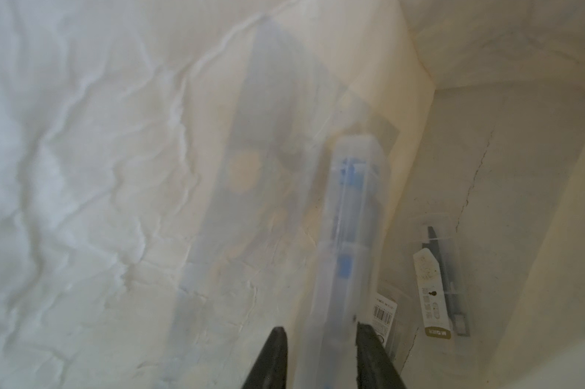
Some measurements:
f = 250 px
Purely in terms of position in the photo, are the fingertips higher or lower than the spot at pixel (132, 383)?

Higher.

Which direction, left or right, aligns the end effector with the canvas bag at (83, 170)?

Left.

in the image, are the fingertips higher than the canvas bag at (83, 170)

No.

